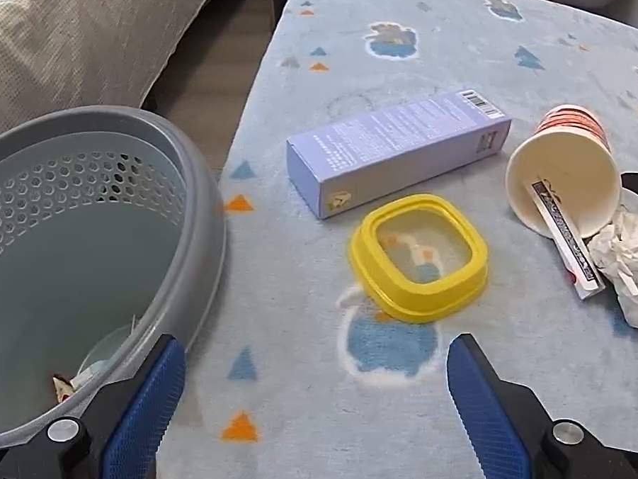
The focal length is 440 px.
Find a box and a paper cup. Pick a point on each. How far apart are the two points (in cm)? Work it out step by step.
Box: pixel (343, 165), depth ≈ 23.6 cm
Paper cup: pixel (567, 149), depth ≈ 21.3 cm
Offset across the image ≈ 12.8 cm
Depth offset = 23.6 - 21.3 = 2.3 cm
Total distance = √(offset across the image² + depth offset²) = √(12.8² + 2.3²) = 13.0 cm
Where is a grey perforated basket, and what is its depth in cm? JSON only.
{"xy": [75, 239], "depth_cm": 35.3}
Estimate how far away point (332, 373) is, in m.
0.195
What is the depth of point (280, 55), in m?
0.374
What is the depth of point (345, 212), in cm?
25.6
